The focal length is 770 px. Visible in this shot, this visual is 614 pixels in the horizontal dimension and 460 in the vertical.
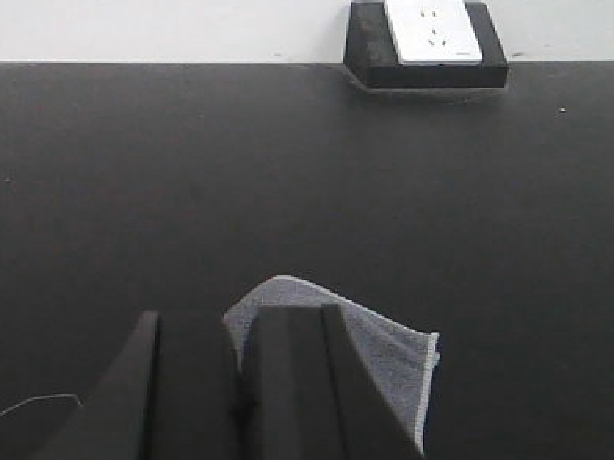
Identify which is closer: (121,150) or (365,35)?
(121,150)

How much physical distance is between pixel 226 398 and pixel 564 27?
2.851 feet

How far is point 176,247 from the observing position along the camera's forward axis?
0.47 m

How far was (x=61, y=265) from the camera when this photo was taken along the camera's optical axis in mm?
445

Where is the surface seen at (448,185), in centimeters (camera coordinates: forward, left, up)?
(58.5, -10.4, 3.4)

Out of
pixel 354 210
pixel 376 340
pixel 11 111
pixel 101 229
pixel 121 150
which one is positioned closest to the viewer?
pixel 376 340

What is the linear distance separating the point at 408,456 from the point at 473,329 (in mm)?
351

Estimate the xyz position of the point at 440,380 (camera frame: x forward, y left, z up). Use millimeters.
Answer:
(389, -64, -72)

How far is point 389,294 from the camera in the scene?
1.476 ft

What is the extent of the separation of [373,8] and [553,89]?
199 millimetres

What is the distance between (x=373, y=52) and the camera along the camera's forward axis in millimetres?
767

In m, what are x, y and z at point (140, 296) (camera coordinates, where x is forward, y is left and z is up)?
(0.426, 0.092, -0.037)

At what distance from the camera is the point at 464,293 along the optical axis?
1.505 ft

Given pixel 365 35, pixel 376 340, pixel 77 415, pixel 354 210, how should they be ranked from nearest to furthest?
pixel 77 415
pixel 376 340
pixel 354 210
pixel 365 35

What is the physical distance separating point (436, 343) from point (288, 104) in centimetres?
35.6

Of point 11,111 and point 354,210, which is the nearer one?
point 354,210

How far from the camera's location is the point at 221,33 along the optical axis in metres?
0.79

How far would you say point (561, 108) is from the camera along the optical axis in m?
0.75

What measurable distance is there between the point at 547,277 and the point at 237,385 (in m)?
0.41

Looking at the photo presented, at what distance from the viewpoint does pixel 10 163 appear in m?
0.56

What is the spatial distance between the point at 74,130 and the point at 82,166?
0.07 metres

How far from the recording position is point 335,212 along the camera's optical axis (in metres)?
0.54

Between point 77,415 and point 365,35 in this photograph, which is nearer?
point 77,415
